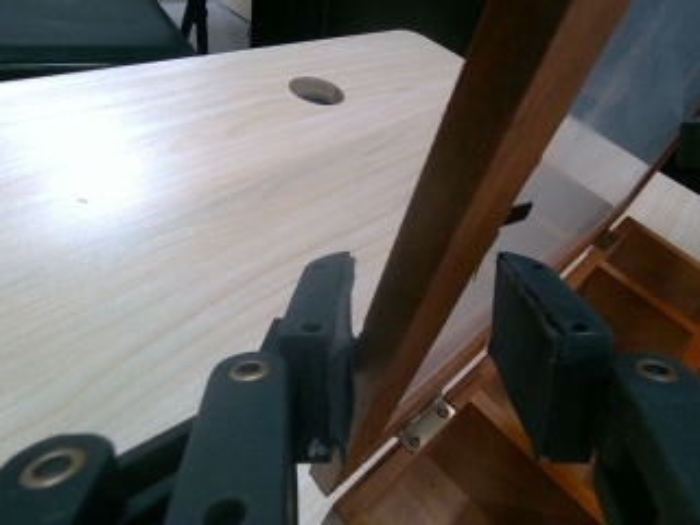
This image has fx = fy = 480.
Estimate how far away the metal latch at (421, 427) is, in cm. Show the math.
True size ≈ 2.2 cm
Endpoints: (404, 446), (447, 402)
Size in pixels = √((447 - 404)² + (446 - 402)²) = 62 px
Depth = focal length × true size / size in pixels = 480 × 2.2 / 62 = 17.0 cm
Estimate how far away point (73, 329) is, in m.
0.204
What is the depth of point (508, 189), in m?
0.069
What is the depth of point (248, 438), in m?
0.056
